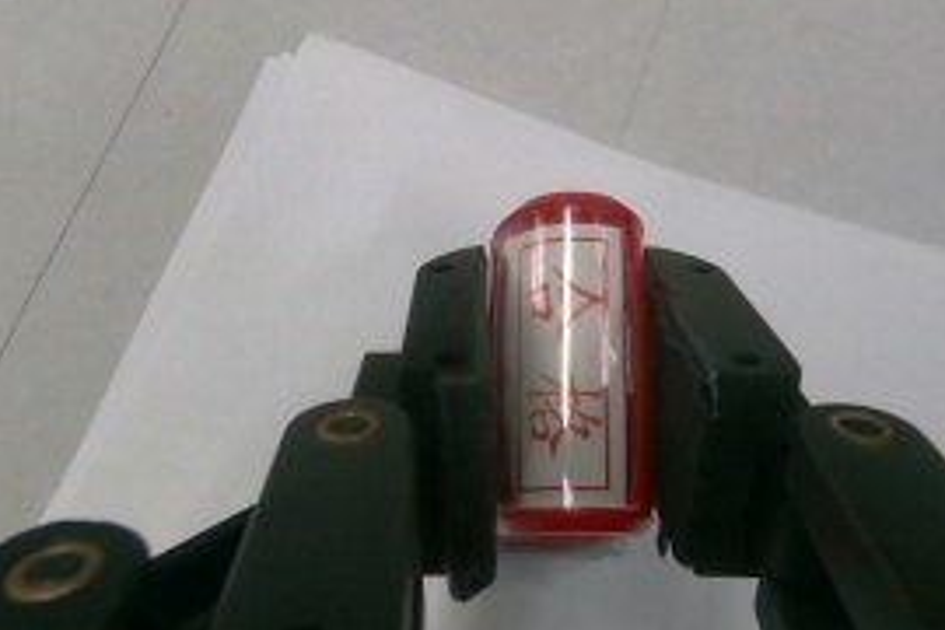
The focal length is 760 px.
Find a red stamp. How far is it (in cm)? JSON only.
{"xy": [568, 379], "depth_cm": 10.1}
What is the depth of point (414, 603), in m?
0.065
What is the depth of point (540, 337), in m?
0.103
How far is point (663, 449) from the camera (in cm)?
9.8
